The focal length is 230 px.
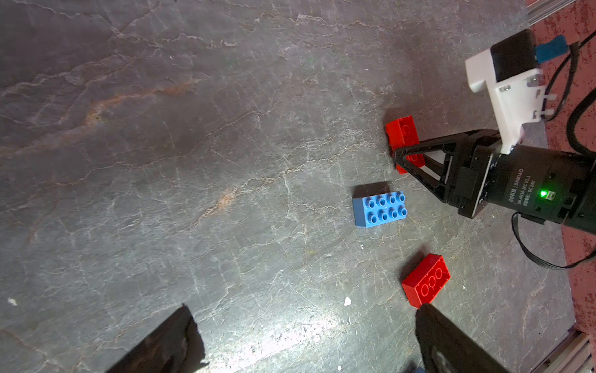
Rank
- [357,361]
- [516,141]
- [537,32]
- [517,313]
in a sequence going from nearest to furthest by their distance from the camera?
[516,141] → [357,361] → [517,313] → [537,32]

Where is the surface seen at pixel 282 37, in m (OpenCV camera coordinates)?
(-0.016, -0.151, 0.247)

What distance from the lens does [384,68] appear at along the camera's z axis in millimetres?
306

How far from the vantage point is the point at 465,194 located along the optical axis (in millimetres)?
209

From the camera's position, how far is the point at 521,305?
40.0cm

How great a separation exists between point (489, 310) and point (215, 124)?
0.482m

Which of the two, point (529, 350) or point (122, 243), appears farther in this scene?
point (529, 350)

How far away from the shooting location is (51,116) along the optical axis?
167 mm

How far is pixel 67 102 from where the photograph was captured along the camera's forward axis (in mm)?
171

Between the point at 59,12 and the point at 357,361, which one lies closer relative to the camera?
the point at 59,12

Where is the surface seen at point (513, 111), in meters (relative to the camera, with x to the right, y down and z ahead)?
(0.185, -0.060, 0.188)

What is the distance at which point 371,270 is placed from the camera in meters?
0.270

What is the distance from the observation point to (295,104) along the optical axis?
24.7 cm

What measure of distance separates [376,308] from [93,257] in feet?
0.908

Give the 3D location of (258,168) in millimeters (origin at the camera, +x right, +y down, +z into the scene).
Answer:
(-38, -17, 224)

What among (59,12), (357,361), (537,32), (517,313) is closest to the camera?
(59,12)

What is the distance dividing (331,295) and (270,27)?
276 mm

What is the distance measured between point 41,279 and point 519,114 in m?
0.381

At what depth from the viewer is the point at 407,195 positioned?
305 mm

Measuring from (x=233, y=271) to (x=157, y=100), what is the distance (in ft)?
0.497

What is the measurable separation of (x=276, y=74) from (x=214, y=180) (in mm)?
122

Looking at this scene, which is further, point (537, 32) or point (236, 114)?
point (537, 32)

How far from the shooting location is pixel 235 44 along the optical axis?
226mm
